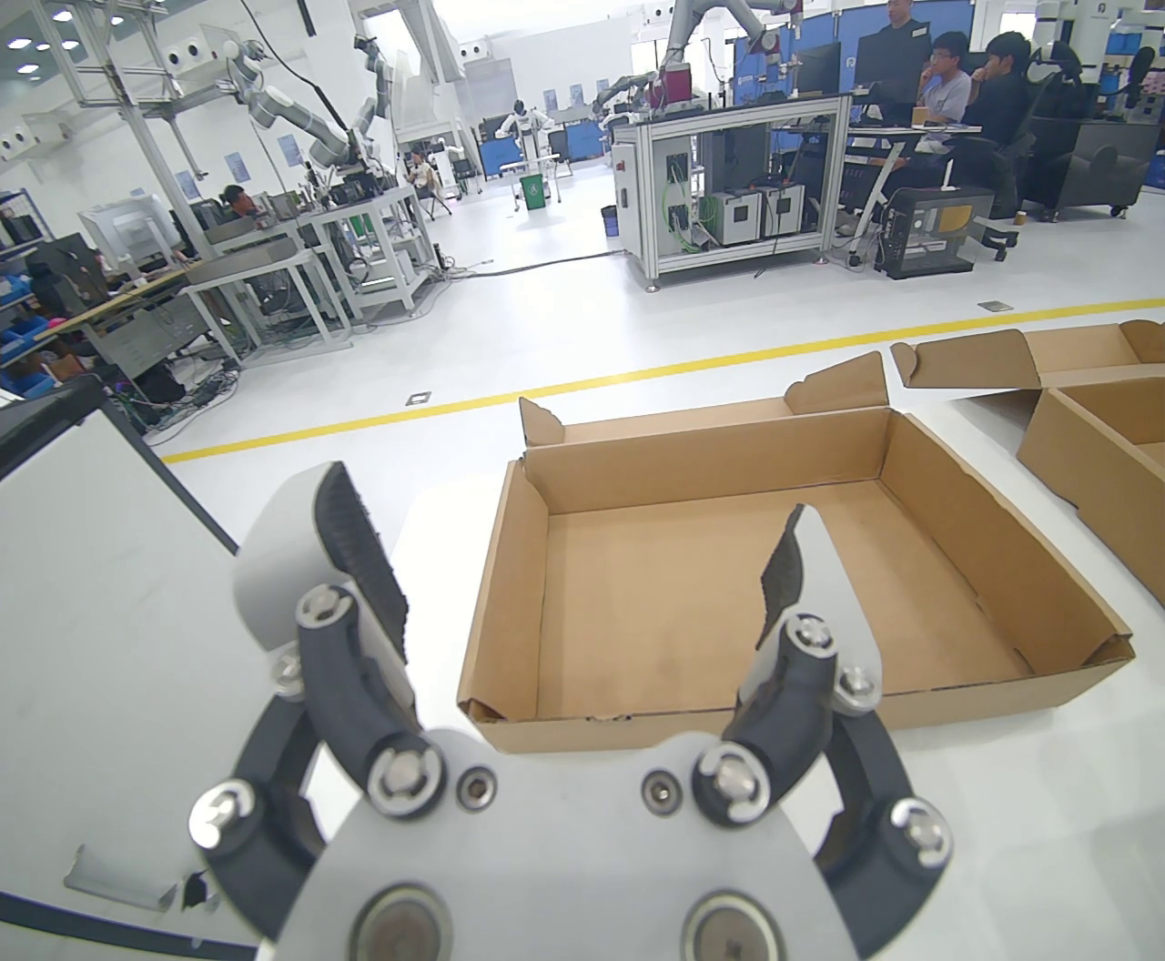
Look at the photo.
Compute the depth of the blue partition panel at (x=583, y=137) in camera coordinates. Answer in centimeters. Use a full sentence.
Measured from the camera, the blue partition panel at (x=583, y=137) is 527.5 cm away.
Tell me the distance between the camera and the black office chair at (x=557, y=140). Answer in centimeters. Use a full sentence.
The scene depth at the black office chair at (x=557, y=140) is 540.7 cm.
